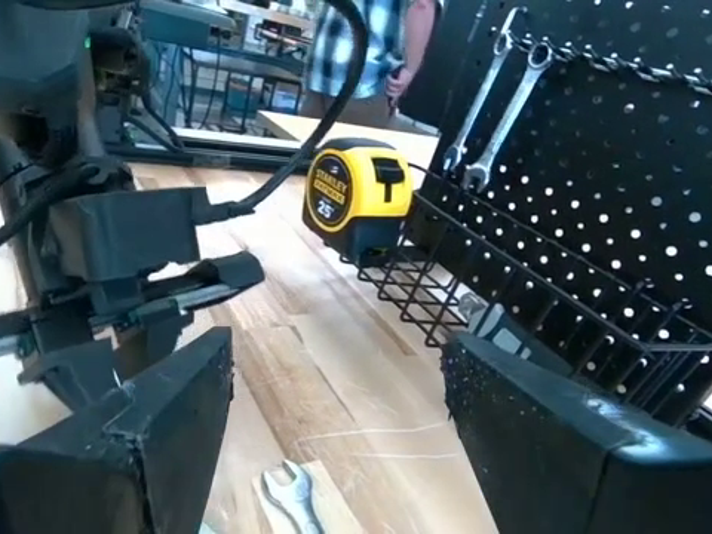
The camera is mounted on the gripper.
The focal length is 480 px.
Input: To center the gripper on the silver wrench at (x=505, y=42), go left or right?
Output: Hmm, right.
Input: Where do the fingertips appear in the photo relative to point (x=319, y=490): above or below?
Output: The fingertips appear above point (x=319, y=490) in the photo.
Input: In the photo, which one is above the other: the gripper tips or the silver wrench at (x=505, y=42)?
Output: In the photo, the silver wrench at (x=505, y=42) is above the gripper tips.
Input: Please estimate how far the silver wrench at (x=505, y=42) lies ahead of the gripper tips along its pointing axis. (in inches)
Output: I'd say 14.1in.
